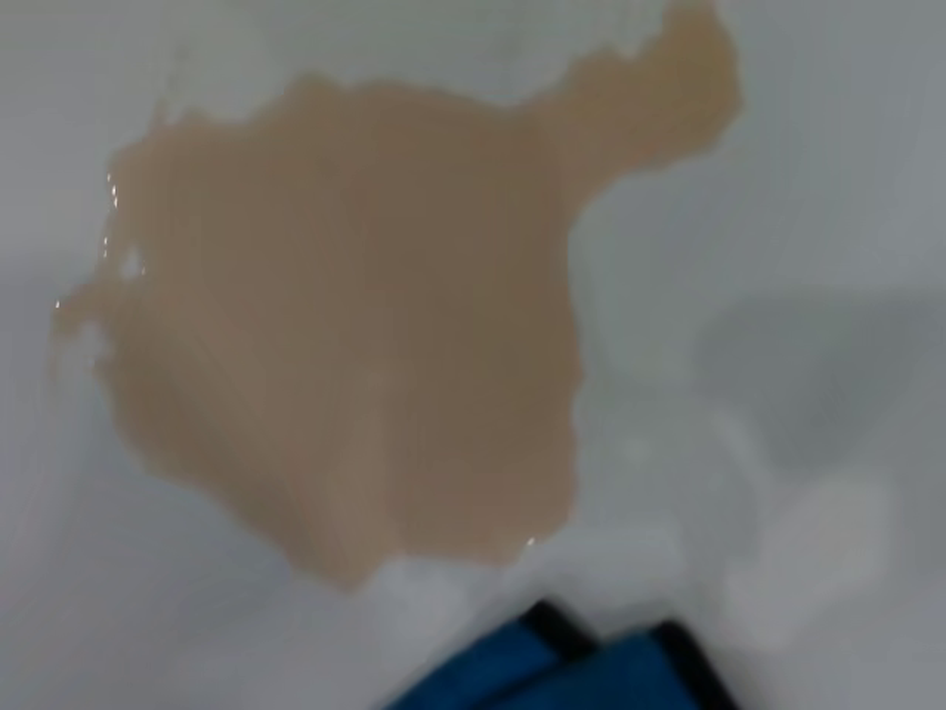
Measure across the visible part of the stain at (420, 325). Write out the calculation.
Real size ≈ 13.3 cm
Opposite edges: (374, 85), (465, 559)
Apparent size = sqrt((465 - 374)^2 + (559 - 85)^2) = 483 px
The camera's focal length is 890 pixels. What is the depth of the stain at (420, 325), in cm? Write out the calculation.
Distance = focal length * real size / apparent size = 890 * 13.3 / 483 = 24.5 cm
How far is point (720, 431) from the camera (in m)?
0.24
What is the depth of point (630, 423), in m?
0.24
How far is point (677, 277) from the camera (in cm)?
25.0
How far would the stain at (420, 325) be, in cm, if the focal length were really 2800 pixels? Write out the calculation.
Distance = focal length * real size / apparent size = 2800 * 13.3 / 483 = 77.1 cm
